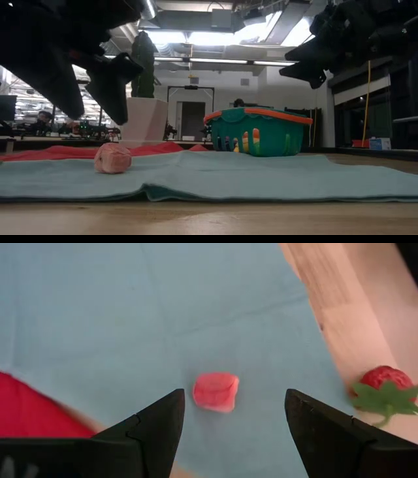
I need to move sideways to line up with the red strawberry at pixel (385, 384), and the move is 10.0 cm right.
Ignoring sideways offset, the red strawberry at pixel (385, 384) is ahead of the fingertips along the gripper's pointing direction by 2.3 cm.
